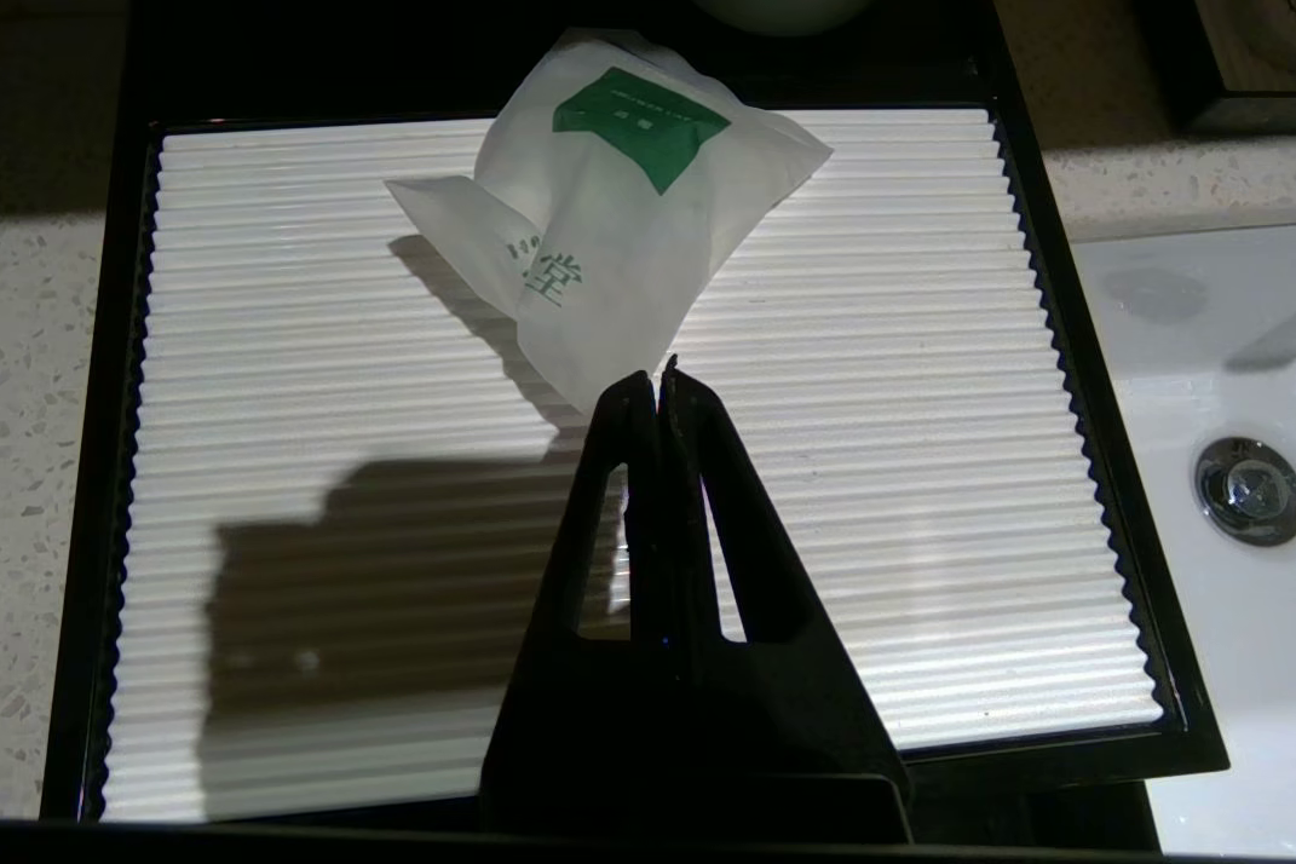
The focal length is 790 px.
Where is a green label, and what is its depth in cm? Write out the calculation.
Pixel: (646, 117)
Edges: (581, 90), (693, 156)
Apparent size = √((693 - 581)² + (156 - 90)²) = 130 px
Actual size ≈ 2.7 cm
Depth = focal length · actual size / apparent size = 790 · 2.7 / 130 = 16.4 cm
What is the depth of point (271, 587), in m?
0.149
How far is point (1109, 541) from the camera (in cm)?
16.4
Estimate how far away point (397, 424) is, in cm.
16.1
